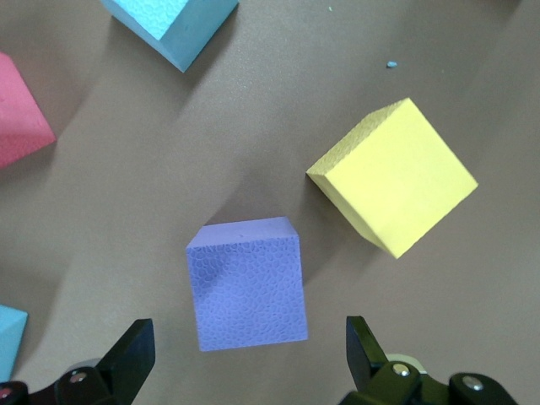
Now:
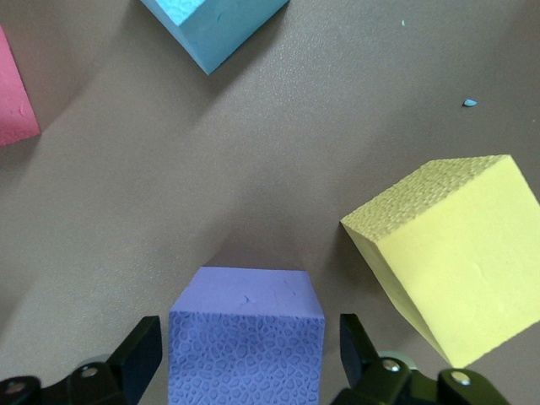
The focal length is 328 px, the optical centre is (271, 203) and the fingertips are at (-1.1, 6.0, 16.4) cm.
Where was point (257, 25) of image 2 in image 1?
[216, 28]
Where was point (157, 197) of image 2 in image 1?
[159, 177]
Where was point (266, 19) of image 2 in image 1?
[222, 22]
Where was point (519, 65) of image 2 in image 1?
[424, 29]
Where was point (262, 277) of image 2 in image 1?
[252, 224]
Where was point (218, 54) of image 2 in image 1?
[189, 55]
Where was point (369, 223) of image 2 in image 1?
[323, 166]
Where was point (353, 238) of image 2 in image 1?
[316, 183]
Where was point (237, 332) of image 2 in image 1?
[237, 255]
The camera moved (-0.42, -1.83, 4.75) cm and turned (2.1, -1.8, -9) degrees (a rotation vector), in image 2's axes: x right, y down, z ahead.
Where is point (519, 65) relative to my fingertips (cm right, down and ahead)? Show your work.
Same point in image 1: (424, 29)
Lens distortion: small
Without the rotation = (424, 29) rotated by (-2.1, 1.8, 9) degrees = (458, 68)
Shift in x = 458 − 519 = -61 px
Pixels from centre = 458 − 271 = 187 px
Depth = (focal length × move right − pixels from centre × move ahead) / shift = (328 × (-0.42) − 187 × 4.75) / (-61) = (-137.76 − 888.25) / (-61) = -1026.01 / (-61) = 16.8 cm
Right of the camera ≈ 12.8 cm
Down from the camera ≈ -7.2 cm
Offset = (right, down, depth) − fingertips = (12.8, -7.2, 16.8) − (-1.1, 6.0, 16.4) = (13.9, -13.2, 0.4) cm
Would closing now pinch that exact spot? no
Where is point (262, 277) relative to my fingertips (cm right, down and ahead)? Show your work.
Same point in image 1: (252, 224)
Lens distortion: small
Without the rotation = (252, 224) rotated by (-2.1, 1.8, 9) degrees = (258, 234)
Shift in y = 234 − 277 = -43 px
Pixels from centre = 234 − 203 = 31 px
Depth = (focal length × move down − pixels from centre × move ahead) / shift = (328 × (-1.83) − 31 × 4.75) / (-43) = (-600.24 − 147.25) / (-43) = -747.49 / (-43) = 17.4 cm
Right of the camera = (x − centre x) × depth / focal length = (262 − 271) × 17.4 / 328 = -0.5 cm
Down from the camera = (y − centre y) × depth / focal length = (277 − 203) × 17.4 / 328 = 3.9 cm
Offset = (right, down, depth) − fingertips = (-0.5, 3.9, 17.4) − (-1.1, 6.0, 16.4) = (0.6, -2.1, 1.0) cm
Would closing now pinch that exact spot? no
